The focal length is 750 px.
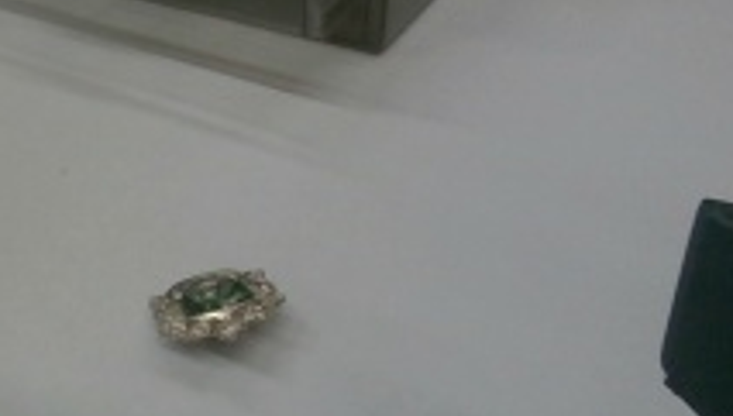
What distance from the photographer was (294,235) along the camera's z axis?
0.237 m

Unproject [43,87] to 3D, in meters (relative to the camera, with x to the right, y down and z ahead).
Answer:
(-0.134, -0.050, 0.292)

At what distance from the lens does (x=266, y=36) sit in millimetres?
336

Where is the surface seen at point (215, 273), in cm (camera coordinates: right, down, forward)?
(-4.4, 1.9, 21.2)

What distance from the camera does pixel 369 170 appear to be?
0.266m

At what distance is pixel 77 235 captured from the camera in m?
0.227

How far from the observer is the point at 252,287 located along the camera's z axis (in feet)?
0.667

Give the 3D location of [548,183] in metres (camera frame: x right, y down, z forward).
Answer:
(0.060, -0.008, 0.269)

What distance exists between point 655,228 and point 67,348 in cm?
18.4

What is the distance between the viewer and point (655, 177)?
27.7 cm

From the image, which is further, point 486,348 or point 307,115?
point 307,115

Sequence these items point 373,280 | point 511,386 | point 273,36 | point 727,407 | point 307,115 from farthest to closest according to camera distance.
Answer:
point 273,36, point 307,115, point 373,280, point 511,386, point 727,407

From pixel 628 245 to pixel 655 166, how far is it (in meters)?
0.047

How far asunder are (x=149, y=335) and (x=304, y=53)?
0.166 m

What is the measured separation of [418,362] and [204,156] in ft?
0.360

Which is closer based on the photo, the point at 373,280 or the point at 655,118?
the point at 373,280

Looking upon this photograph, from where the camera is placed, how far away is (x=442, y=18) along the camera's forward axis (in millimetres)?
358

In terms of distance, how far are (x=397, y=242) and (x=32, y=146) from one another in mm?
138

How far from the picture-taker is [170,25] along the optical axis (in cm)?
33.8

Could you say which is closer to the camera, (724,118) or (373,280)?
(373,280)

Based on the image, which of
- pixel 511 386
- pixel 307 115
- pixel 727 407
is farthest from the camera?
pixel 307 115

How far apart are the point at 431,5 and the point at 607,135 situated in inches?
4.61

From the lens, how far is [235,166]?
0.261 meters
